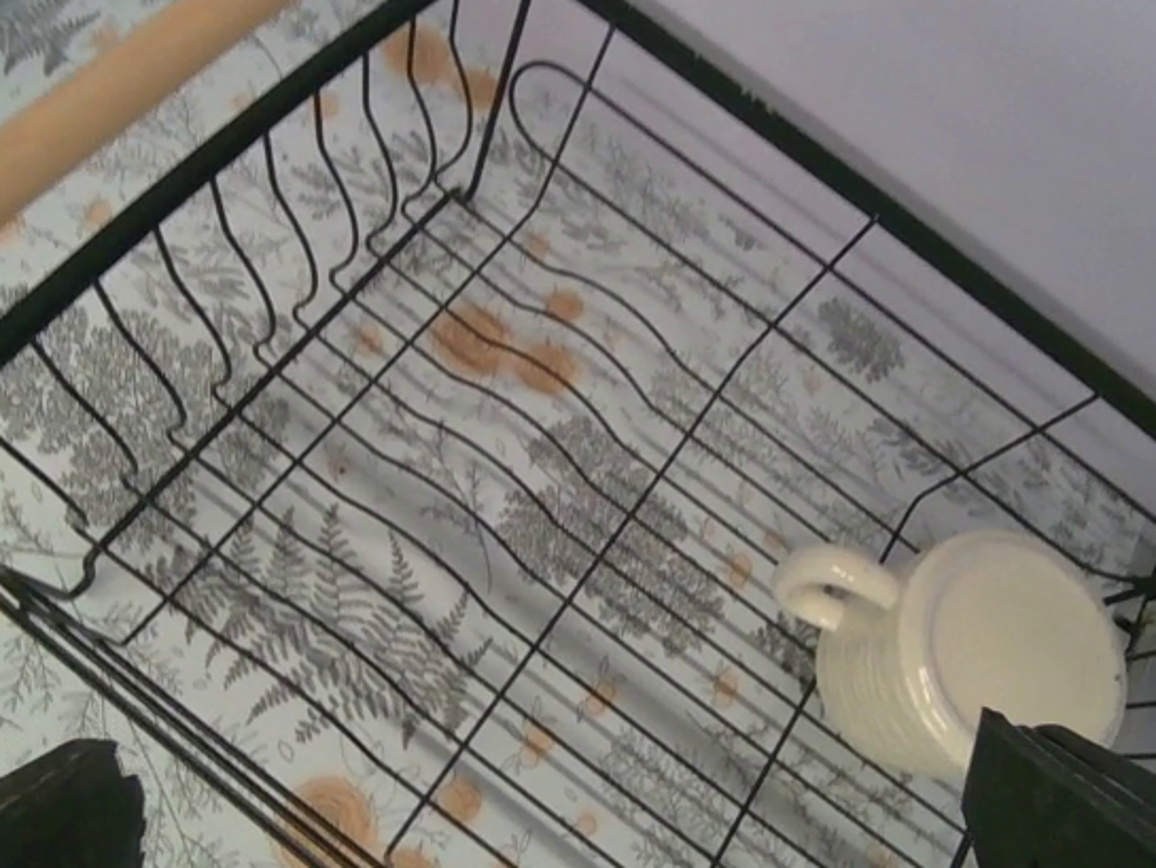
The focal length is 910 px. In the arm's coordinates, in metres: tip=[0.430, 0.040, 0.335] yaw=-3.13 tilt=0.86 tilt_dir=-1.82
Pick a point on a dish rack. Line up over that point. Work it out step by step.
Dish rack: at (514, 346)
Spot straight below the gripper: (367, 811)
Offset right in the picture ≈ 0.059 m
Offset up in the picture ≈ 0.225 m
Picture right, in the arm's axes = (cos(yaw), sin(yaw)) = (cos(-3.13), sin(-3.13)) = (-1.000, -0.012)
Picture up, in the arm's axes = (-sin(yaw), cos(yaw)) = (0.012, -1.000)
Move = offset right * picture right + offset up * picture up = 0.059 * (-1.000, -0.012) + 0.225 * (0.012, -1.000) = (-0.056, -0.226) m
New position = tip + move = (0.430, 0.040) + (-0.056, -0.226) = (0.374, -0.186) m
Length of the move = sqrt((-0.056)^2 + (-0.226)^2) = 0.233 m
Lined up before moving (within 0.02 m)? 0.233 >= 0.02, so no
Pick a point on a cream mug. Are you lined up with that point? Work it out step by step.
Cream mug: at (976, 631)
Spot straight below the gripper: (367, 811)
Offset right in the picture ≈ 0.222 m
Offset up in the picture ≈ 0.064 m
Picture right, in the arm's axes = (cos(yaw), sin(yaw)) = (cos(-3.13), sin(-3.13)) = (-1.000, -0.012)
Picture up, in the arm's axes = (-sin(yaw), cos(yaw)) = (0.012, -1.000)
Move = offset right * picture right + offset up * picture up = 0.222 * (-1.000, -0.012) + 0.064 * (0.012, -1.000) = (-0.221, -0.067) m
New position = tip + move = (0.430, 0.040) + (-0.221, -0.067) = (0.209, -0.027) m
Length of the move = sqrt((-0.221)^2 + (-0.067)^2) = 0.231 m
Lined up (within 0.02 m)? 0.231 >= 0.02, so no
